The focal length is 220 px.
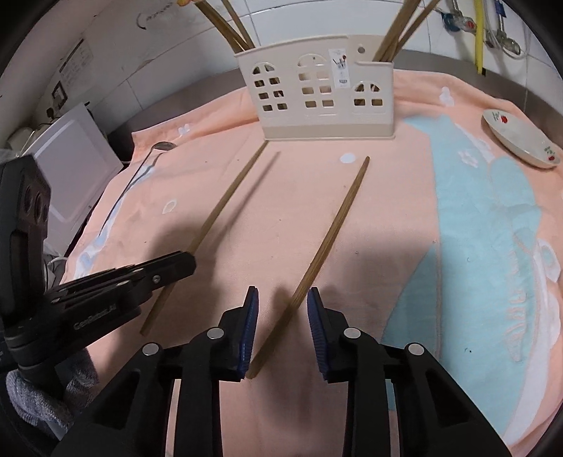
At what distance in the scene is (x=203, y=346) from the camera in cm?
6.9

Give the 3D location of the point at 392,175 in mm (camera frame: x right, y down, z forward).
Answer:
(116, -67, 198)

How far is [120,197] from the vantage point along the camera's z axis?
0.316 meters

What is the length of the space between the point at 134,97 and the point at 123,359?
557 millimetres

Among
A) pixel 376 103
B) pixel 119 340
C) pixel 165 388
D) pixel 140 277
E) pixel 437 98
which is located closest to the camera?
pixel 165 388

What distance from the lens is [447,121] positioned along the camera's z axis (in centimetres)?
25.0

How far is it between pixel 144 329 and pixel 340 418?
0.571 ft

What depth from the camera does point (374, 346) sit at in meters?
0.069

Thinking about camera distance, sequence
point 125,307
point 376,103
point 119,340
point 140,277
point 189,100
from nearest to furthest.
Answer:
1. point 125,307
2. point 140,277
3. point 119,340
4. point 376,103
5. point 189,100

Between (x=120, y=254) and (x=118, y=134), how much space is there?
1.418 ft

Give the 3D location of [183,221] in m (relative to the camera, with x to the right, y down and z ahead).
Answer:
(-0.112, -0.020, 0.232)

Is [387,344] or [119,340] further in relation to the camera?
[119,340]

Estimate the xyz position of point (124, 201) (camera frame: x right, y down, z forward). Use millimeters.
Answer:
(-264, -63, 292)

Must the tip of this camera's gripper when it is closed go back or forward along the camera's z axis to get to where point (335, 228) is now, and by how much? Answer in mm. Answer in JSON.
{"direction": "forward", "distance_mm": 44}

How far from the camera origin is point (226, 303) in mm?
157

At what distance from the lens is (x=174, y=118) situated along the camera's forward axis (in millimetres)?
387

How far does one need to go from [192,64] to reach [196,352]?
49.3cm

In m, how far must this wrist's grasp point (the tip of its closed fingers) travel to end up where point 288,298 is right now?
0.020

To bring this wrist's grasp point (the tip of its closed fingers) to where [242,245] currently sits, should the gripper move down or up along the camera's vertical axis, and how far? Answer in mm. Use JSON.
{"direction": "up", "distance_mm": 31}

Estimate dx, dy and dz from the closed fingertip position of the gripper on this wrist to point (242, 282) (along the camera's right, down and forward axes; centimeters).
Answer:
(-3.1, -0.3, 3.7)

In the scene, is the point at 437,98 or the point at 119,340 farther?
the point at 437,98

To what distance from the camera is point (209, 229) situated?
0.212 meters

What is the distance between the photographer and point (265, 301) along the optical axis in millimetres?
151

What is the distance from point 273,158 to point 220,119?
197 millimetres

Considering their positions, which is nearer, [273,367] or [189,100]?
[273,367]

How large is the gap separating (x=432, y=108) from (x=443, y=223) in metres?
0.304

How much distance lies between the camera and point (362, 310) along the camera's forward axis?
0.425 ft
